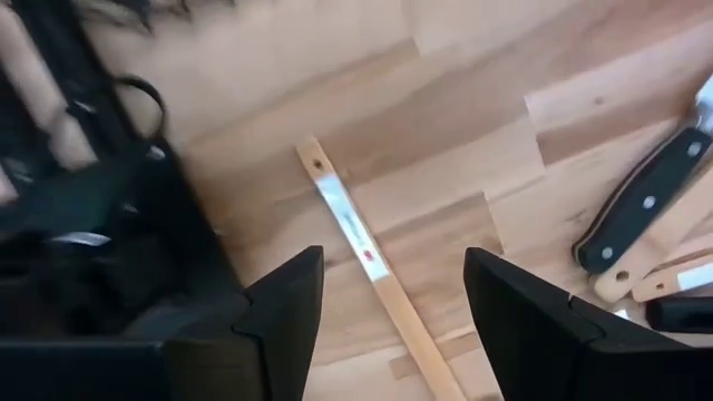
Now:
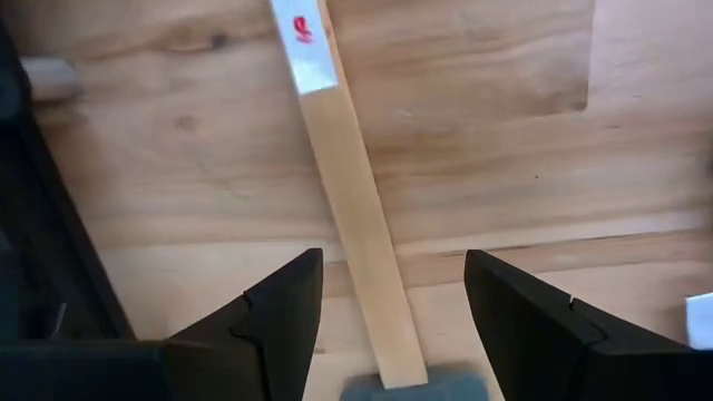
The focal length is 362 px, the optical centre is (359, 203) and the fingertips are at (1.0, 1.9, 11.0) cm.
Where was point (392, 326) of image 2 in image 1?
[444, 384]
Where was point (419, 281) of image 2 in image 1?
[452, 355]
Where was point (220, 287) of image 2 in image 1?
[341, 387]
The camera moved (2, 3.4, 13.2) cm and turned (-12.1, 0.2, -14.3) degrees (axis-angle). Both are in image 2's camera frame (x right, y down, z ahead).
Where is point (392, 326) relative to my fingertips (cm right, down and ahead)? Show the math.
Same point in image 1: (444, 384)
Lens distortion: small, but the point shifts too little to triangulate reliably
Depth ≈ 14.7 cm
Right of the camera = (x − centre x) × depth ÷ focal length = (392 − 359) × 14.7 ÷ 362 = 1.3 cm
Down from the camera = (y − centre y) × depth ÷ focal length = (326 − 203) × 14.7 ÷ 362 = 5.0 cm
From the fingertips = (right, down, depth) − fingertips = (1.3, 5.0, 14.7) − (1.0, 1.9, 11.0) = (0.3, 3.1, 3.7) cm
Would closing now pinch that exact spot? no
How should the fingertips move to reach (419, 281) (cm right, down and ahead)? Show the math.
Same point in image 1: (452, 355)
Lens distortion: small
Without the rotation = (452, 355) rotated by (12.1, -0.2, 14.3) degrees = (416, 288)
Shift in y = 288 − 281 = 7 px, too small to triangulate
Depth ≈ 13.9 cm
Right of the camera = (x − centre x) × depth ÷ focal length = (419 − 359) × 13.9 ÷ 362 = 2.3 cm
Down from the camera = (y − centre y) × depth ÷ focal length = (281 − 203) × 13.9 ÷ 362 = 3.0 cm
From the fingertips = (right, down, depth) − fingertips = (2.3, 3.0, 13.9) − (1.0, 1.9, 11.0) = (1.3, 1.1, 2.9) cm
Would closing now pinch that exact spot? no
